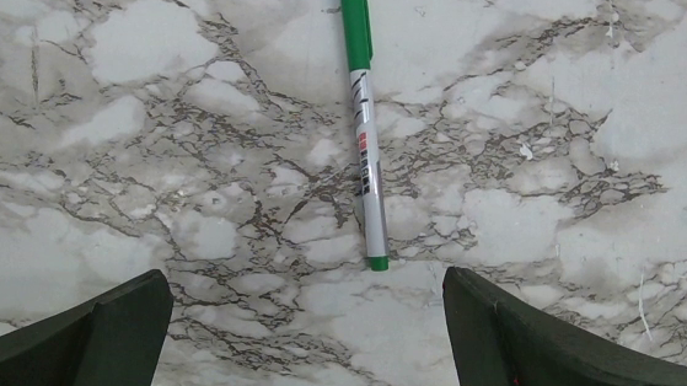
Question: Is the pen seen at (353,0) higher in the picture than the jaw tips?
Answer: yes

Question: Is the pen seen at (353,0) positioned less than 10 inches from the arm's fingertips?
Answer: yes

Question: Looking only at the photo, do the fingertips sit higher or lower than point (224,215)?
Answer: lower

